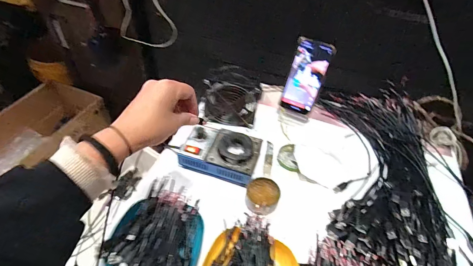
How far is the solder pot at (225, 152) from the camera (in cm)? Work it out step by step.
Opposite edges: (184, 141), (256, 164)
Real span: about 14.7 cm
Apparent span = sqrt((256 - 184)^2 + (164 - 141)^2) = 76 px
Focal length: about 290 px
Distance = focal length * real span / apparent span = 290 * 14.7 / 76 = 56.1 cm
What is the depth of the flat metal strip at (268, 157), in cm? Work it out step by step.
Opposite edges: (271, 142), (265, 176)
Real span: about 7.3 cm
Apparent span = sqrt((271 - 265)^2 + (176 - 142)^2) = 35 px
Distance = focal length * real span / apparent span = 290 * 7.3 / 35 = 60.5 cm
